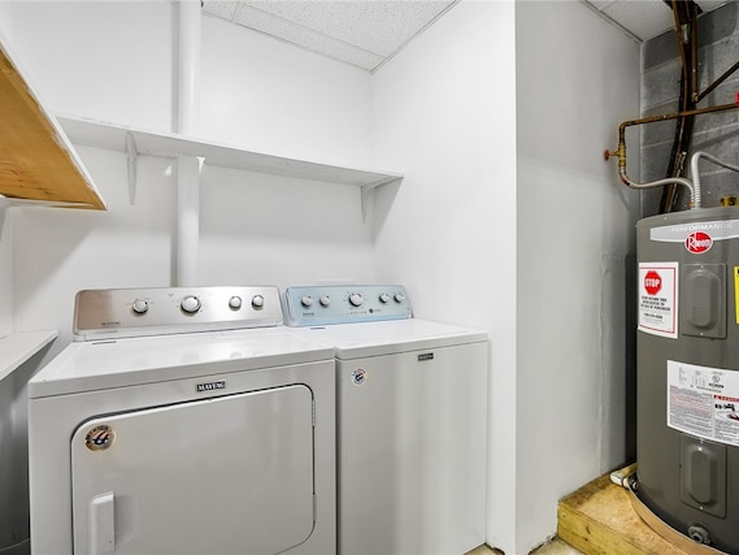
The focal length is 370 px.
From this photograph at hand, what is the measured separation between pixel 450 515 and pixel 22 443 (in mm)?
1646

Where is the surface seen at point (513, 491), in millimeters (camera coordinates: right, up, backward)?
(541, -804, -1389)

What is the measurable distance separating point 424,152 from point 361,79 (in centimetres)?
77

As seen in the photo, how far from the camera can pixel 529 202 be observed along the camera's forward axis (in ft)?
4.68

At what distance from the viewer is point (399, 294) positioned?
1931mm

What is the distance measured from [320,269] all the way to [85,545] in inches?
56.6

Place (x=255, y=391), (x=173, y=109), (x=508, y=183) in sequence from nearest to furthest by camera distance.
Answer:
(x=255, y=391) < (x=508, y=183) < (x=173, y=109)

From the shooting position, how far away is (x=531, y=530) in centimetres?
144

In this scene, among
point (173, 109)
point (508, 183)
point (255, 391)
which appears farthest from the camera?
point (173, 109)

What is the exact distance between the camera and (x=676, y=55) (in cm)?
183

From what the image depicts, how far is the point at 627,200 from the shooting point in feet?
6.06

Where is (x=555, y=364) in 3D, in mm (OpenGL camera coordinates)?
(761, -357, -1515)

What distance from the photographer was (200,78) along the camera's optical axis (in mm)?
1738

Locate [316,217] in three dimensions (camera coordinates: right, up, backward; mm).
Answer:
(-298, 335, -2091)

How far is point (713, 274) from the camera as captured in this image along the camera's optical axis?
1217mm

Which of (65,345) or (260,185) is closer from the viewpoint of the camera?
(65,345)

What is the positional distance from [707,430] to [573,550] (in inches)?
26.9

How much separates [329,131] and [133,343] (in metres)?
1.49

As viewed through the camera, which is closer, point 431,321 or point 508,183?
point 508,183

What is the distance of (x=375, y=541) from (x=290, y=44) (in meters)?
2.32

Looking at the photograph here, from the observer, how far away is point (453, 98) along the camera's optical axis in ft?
5.48

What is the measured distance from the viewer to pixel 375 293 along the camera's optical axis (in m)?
1.90

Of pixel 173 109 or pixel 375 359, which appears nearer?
pixel 375 359
